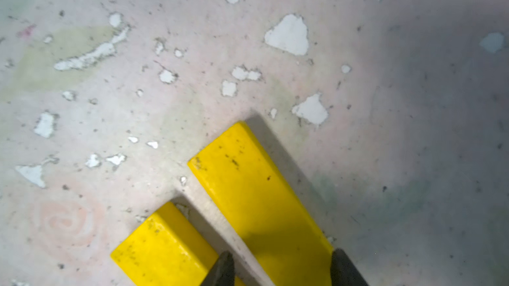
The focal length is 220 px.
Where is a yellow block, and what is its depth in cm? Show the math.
Position in the image: (233, 168)
Edges: (246, 244), (301, 204)
Apparent span = sqrt((301 - 246)^2 + (244 - 204)^2) = 68 px
Physical span: about 3.0 cm
Distance = focal length * physical span / apparent span = 220 * 3.0 / 68 = 9.7 cm
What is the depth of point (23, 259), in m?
0.113
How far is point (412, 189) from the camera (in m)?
0.113
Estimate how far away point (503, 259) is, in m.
0.116
